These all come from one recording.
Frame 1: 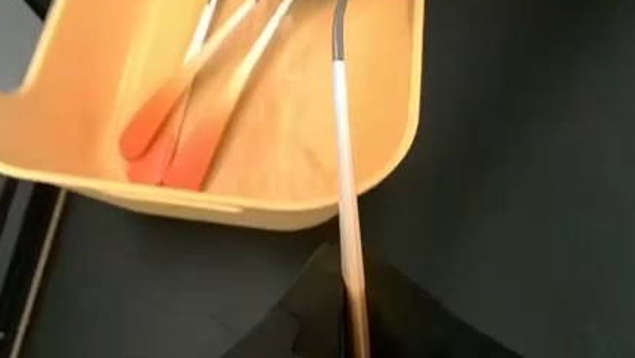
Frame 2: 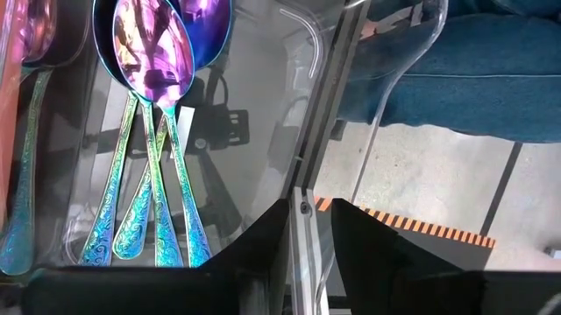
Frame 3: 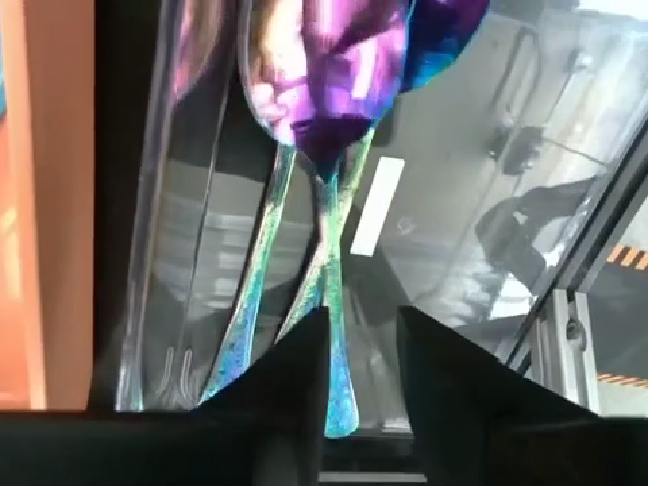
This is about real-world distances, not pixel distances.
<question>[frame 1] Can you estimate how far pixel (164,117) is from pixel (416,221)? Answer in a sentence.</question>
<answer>I'd say 121 millimeters.</answer>
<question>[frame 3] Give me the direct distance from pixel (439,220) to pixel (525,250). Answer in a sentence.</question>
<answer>They're about 45 millimeters apart.</answer>
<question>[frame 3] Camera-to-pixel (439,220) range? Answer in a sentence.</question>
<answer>I'd say 172 millimeters.</answer>
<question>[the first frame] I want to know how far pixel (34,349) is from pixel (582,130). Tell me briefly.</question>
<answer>Somewhere around 255 millimeters.</answer>
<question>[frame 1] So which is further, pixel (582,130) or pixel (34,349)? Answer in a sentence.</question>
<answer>Pixel (582,130) is further.</answer>
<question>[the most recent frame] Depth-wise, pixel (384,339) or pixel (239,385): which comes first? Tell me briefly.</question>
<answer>Closer: pixel (239,385)</answer>
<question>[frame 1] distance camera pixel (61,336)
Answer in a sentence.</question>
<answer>The camera is 191 millimeters from pixel (61,336).</answer>
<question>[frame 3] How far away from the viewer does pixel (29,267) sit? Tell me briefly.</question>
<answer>Around 68 millimeters.</answer>
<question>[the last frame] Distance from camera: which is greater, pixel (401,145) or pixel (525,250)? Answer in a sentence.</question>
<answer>Pixel (525,250) lies farther out.</answer>
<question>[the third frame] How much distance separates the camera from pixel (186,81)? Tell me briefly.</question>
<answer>132 millimeters, roughly.</answer>
